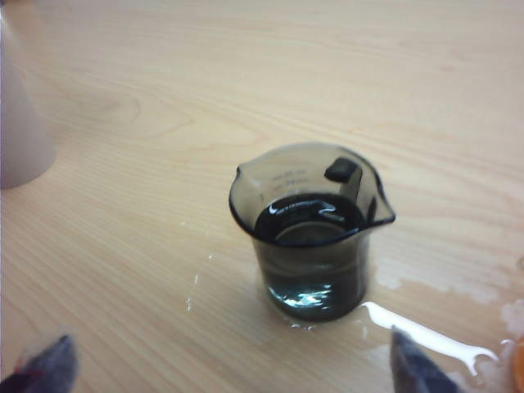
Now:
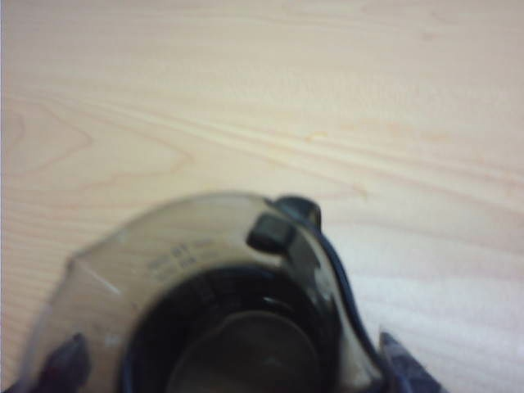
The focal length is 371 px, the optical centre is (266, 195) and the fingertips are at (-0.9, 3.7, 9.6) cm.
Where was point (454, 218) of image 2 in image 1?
[443, 185]
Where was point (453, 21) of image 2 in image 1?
[468, 59]
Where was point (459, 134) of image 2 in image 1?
[456, 137]
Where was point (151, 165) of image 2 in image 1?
[238, 140]
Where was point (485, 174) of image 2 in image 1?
[469, 162]
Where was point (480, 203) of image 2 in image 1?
[462, 178]
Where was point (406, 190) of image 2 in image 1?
[414, 168]
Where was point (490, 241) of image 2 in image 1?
[463, 199]
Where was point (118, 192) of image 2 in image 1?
[216, 155]
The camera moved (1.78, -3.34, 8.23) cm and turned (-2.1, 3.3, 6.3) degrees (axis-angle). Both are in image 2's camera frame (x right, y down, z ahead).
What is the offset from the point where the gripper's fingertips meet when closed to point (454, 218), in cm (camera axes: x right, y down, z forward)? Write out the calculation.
In image 1: (443, 185)
Lens distortion: small
With the camera's turn undone = (443, 185) rotated by (2.1, -3.3, -6.3) degrees = (415, 154)
Parallax in y = 154 − 218 = -64 px
Pixels from centre = 154 − 195 = -41 px
Depth = (focal length × move down − pixels from centre × move ahead) ÷ parallax = (371 × (-3.34) − (-41) × 8.23) ÷ (-64) = (-1239.14 − (-337.43)) ÷ (-64) = -901.71 ÷ (-64) = 14.1 cm
Right of the camera = (x − centre x) × depth ÷ focal length = (454 − 266) × 14.1 ÷ 371 = 7.1 cm
Down from the camera = (y − centre y) × depth ÷ focal length = (218 − 195) × 14.1 ÷ 371 = 0.9 cm
Offset = (right, down, depth) − fingertips = (7.1, 0.9, 14.1) − (-0.9, 3.7, 9.6) = (8.0, -2.8, 4.5) cm
Would the fingertips close on that exact spot? no
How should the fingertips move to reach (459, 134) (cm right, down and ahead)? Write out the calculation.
In image 1: (456, 137)
Lens distortion: small
With the camera's turn undone = (456, 137) rotated by (2.1, -3.3, -6.3) degrees = (423, 106)
Parallax in x = 423 − 459 = -36 px
Pixels from centre = 423 − 266 = 157 px
Depth = (focal length × move right − pixels from centre × move ahead) ÷ parallax = (371 × 1.78 − 157 × 8.23) ÷ (-36) = (660.38 − 1292.11) ÷ (-36) = -631.73 ÷ (-36) = 17.5 cm
Right of the camera = (x − centre x) × depth ÷ focal length = (459 − 266) × 17.5 ÷ 371 = 9.1 cm
Down from the camera = (y − centre y) × depth ÷ focal length = (134 − 195) × 17.5 ÷ 371 = -2.9 cm
Offset = (right, down, depth) − fingertips = (9.1, -2.9, 17.5) − (-0.9, 3.7, 9.6) = (10.0, -6.6, 7.9) cm
Would the fingertips close on that exact spot? no
